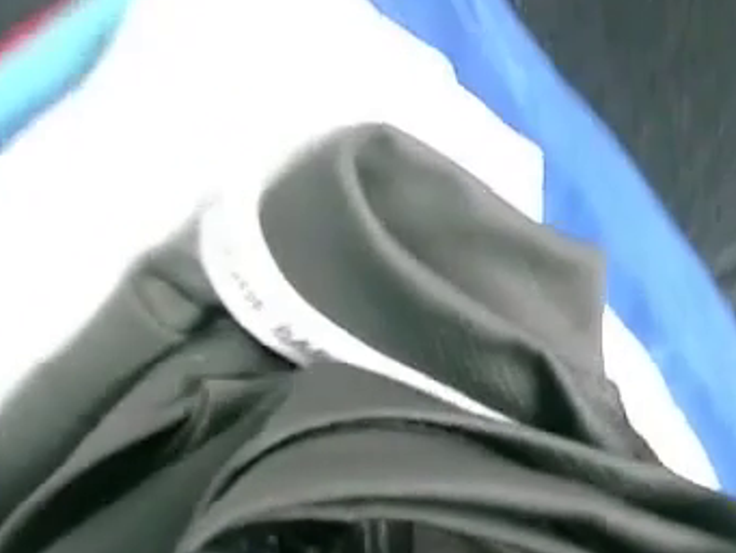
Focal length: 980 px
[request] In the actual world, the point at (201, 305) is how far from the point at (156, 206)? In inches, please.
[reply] Best guess: 0.7 inches.
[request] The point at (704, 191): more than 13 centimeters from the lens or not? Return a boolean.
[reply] True
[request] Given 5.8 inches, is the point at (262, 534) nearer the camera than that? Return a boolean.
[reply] True
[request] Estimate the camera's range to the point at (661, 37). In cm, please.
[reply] Somewhere near 21.3 centimeters.
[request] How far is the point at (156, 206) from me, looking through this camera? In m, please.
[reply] About 0.144 meters from the camera.
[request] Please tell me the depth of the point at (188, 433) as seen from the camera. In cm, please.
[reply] I'd estimate 13.1 centimeters.
